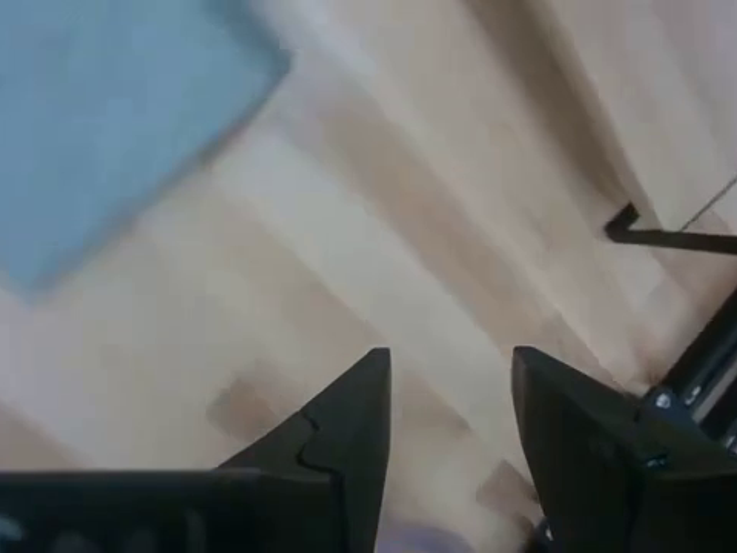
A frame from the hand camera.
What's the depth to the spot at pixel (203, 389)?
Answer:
about 247 millimeters
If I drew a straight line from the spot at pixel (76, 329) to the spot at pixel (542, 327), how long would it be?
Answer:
about 243 millimeters
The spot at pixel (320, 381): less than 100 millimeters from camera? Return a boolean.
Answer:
false
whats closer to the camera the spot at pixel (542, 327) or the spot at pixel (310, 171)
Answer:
the spot at pixel (310, 171)
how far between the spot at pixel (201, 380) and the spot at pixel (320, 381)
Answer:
about 58 millimeters
